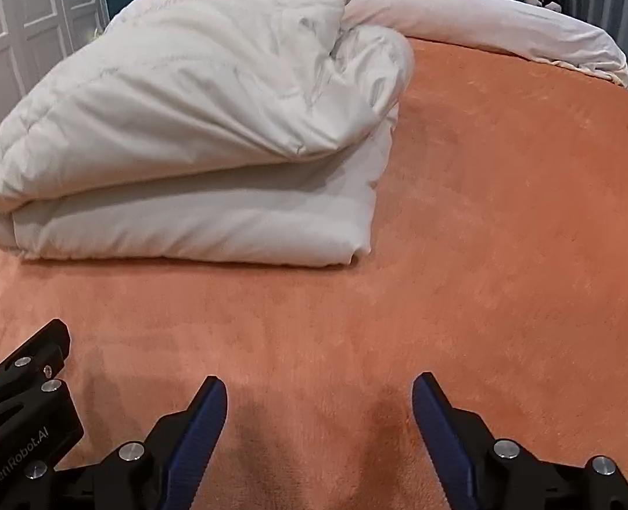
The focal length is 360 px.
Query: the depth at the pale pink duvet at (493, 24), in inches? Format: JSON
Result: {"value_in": 27.3}
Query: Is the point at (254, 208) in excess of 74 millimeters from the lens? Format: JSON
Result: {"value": true}
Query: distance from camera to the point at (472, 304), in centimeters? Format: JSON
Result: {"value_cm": 16.3}
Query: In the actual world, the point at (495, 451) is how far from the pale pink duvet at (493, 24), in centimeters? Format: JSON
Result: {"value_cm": 99.3}
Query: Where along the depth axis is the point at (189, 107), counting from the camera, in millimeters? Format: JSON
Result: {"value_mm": 127}
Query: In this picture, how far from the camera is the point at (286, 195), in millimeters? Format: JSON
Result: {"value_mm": 162}
